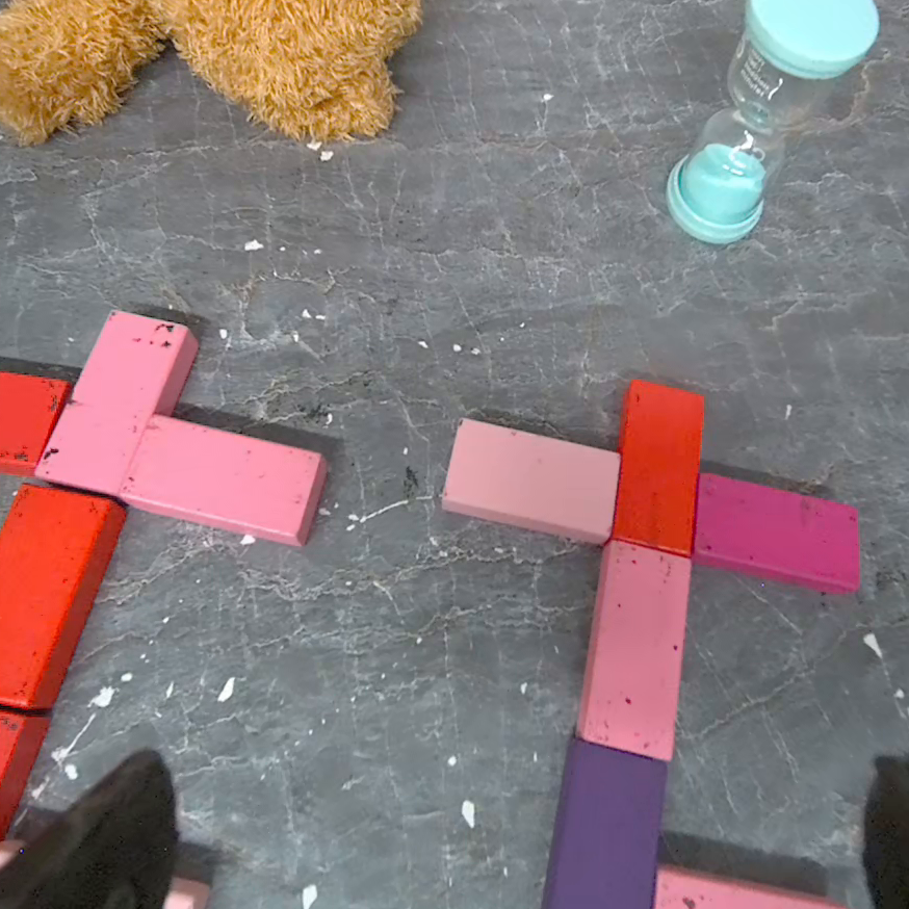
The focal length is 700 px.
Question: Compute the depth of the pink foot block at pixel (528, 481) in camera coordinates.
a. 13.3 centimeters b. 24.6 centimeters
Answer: b.

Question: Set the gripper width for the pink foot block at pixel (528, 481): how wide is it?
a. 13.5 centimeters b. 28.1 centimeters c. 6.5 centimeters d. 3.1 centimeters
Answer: d.

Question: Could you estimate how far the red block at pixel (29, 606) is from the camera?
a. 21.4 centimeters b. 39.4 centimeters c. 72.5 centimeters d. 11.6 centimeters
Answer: a.

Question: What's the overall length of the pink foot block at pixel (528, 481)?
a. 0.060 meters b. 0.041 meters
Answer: a.

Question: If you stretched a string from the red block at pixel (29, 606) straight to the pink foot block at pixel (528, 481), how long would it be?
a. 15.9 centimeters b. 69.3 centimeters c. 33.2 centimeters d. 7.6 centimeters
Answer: a.

